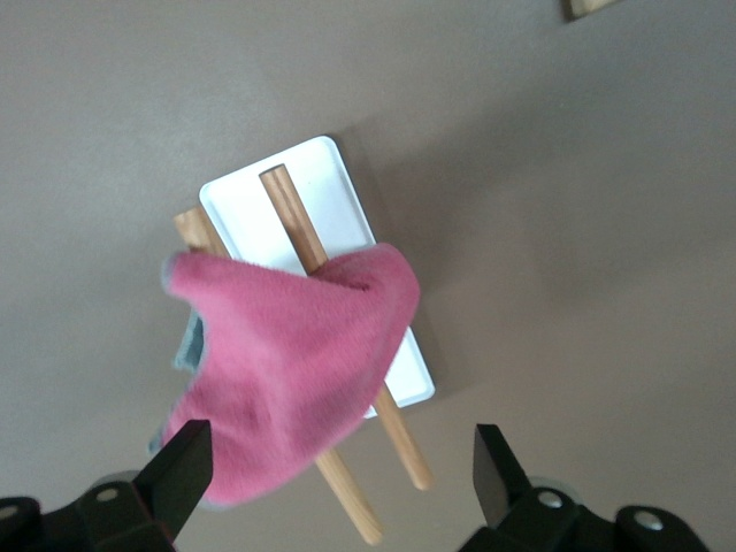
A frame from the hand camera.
Input: Is the left half of the image free of the part of the white tray located at (236, 201)?
Output: no
Input: Would the NumPy slice img[:, :img.shape[1] // 2] include the part of the white tray located at (236, 201)?
Output: yes
